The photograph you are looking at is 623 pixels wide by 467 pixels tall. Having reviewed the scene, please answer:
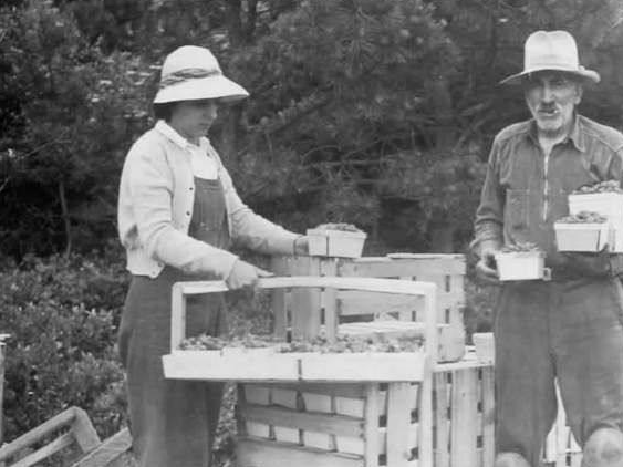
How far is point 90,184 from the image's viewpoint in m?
9.82

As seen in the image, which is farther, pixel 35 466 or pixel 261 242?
pixel 35 466

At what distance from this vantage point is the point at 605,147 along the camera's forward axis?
4.30 meters

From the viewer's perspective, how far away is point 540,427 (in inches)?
173

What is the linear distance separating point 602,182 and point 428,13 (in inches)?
151

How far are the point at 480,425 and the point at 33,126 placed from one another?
18.5ft

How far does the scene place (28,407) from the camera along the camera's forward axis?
708cm

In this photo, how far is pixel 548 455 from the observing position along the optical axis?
15.3 feet

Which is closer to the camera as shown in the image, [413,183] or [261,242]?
[261,242]

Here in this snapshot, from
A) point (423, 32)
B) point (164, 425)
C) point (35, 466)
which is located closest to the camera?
point (164, 425)

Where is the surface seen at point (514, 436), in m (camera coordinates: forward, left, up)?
(4.38, -0.73, -0.73)

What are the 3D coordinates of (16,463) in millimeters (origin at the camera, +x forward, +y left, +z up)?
(5586, 1339, -1041)

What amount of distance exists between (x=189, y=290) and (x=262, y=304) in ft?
14.9

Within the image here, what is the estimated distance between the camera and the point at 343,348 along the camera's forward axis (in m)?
3.95

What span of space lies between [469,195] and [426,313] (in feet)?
14.1

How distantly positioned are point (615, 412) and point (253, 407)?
1.30 m

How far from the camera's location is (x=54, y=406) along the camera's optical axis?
7.12 m

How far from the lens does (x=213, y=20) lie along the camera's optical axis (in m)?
9.13

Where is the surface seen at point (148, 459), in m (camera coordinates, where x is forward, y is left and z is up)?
(4.29, 0.57, -0.79)

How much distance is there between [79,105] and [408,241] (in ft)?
8.73

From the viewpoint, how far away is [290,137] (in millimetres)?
8775

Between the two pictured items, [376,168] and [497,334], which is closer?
[497,334]

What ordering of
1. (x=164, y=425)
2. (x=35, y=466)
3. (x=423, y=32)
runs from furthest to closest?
(x=423, y=32) → (x=35, y=466) → (x=164, y=425)
